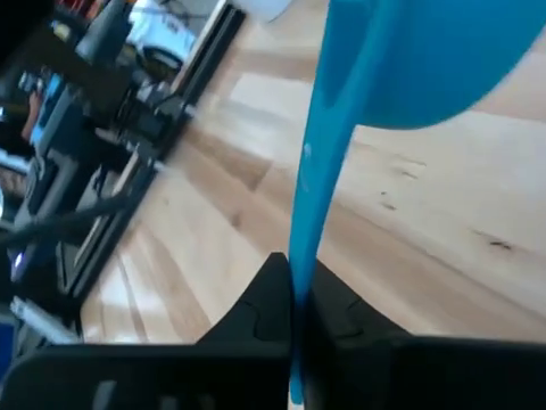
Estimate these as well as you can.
1. what is distance of the bowl at (439, 57) to the camera
Use cm. Leave out the unit.
7.8
2. How far do you reckon the bowl at (439, 57) is from the spot at (454, 63) in cm? Leave out the unit.
0.4
3. Work out how far the spot at (122, 157) is from the camera's viewpoint. Use cm. Leave out the unit.
99.7
